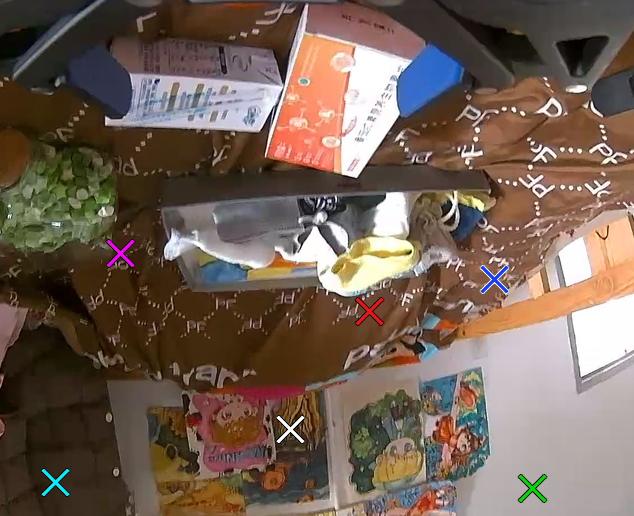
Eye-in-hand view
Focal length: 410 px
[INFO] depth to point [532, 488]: 1291 mm
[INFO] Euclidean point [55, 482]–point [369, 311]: 734 mm
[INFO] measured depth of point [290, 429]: 1189 mm
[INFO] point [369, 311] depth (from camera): 738 mm
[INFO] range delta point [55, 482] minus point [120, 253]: 132 mm
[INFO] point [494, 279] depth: 727 mm
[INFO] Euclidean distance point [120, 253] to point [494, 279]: 634 mm
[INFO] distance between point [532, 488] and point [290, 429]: 1019 mm
